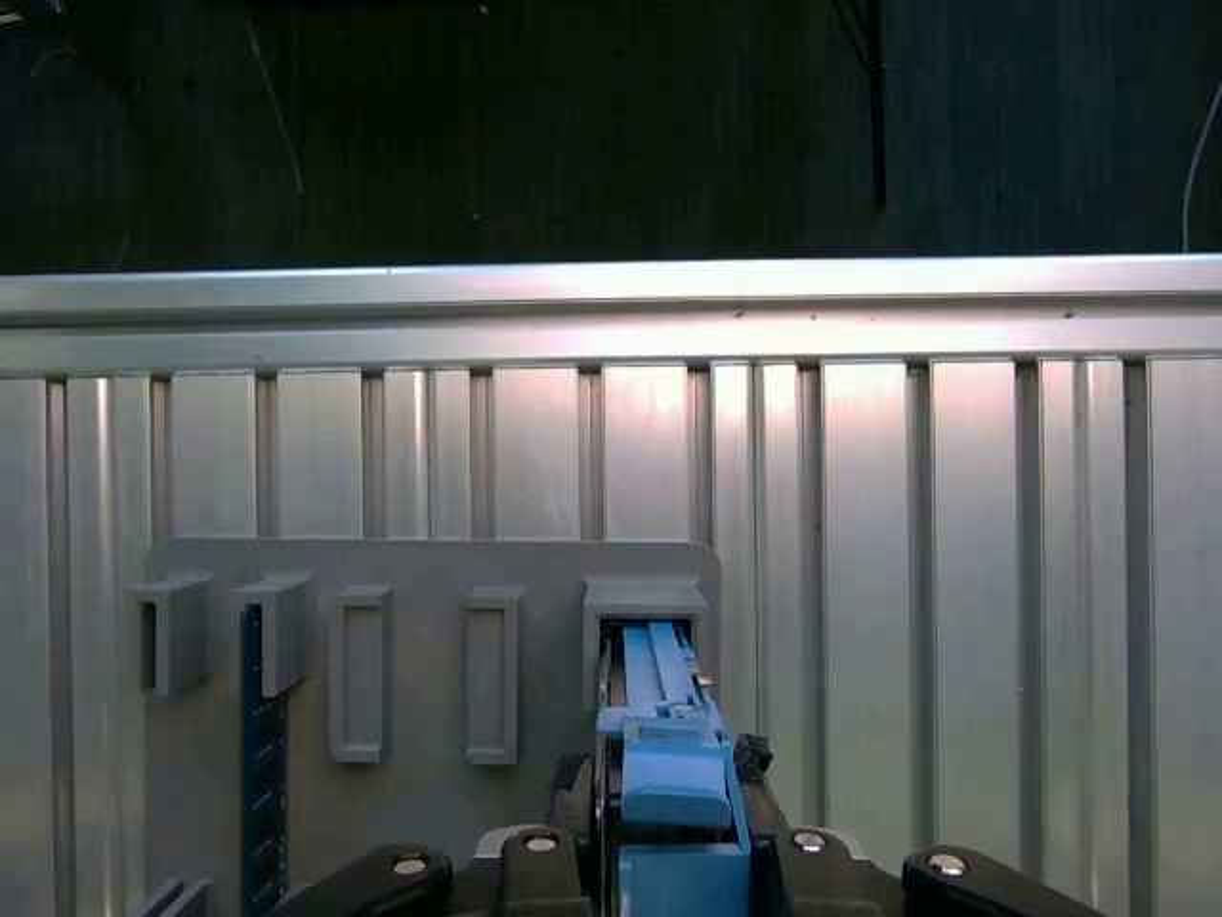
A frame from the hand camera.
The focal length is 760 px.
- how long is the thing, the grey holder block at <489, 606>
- 2.4 inches
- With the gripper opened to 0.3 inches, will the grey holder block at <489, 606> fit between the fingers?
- No
